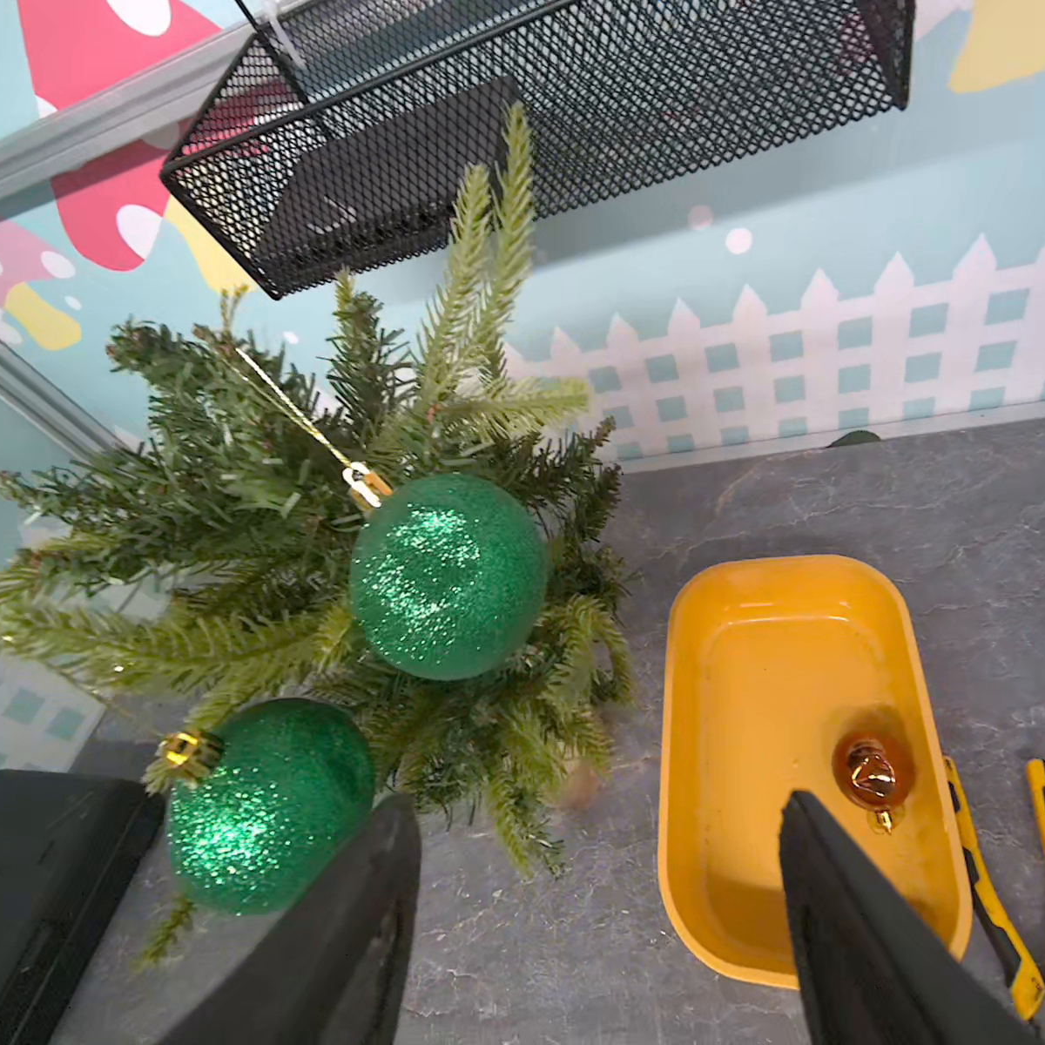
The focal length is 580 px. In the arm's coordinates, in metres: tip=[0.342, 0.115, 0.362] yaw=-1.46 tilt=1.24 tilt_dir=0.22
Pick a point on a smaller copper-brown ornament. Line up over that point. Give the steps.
Smaller copper-brown ornament: pixel (873, 770)
Where the gripper would land: (790, 1033)
Gap right in the image ≈ 0.077 m
Gap up in the image ≈ 0.113 m
Image right, in the arm's axes = (cos(yaw), sin(yaw)) = (cos(-1.46), sin(-1.46)) = (0.111, -0.994)
Image up, in the arm's axes = (-sin(yaw), cos(yaw)) = (0.994, 0.111)
Move = gap right × image right + gap up × image up = 0.077 × (0.111, -0.994) + 0.113 × (0.994, 0.111) = (0.121, -0.064) m
Goal = tip + move = (0.342, 0.115) + (0.121, -0.064) = (0.463, 0.051) m
Length of the move = √(0.121² + (-0.064)²) = 0.137 m
Lined up before moving (within 0.02 m)? 0.137 ≥ 0.02, so no
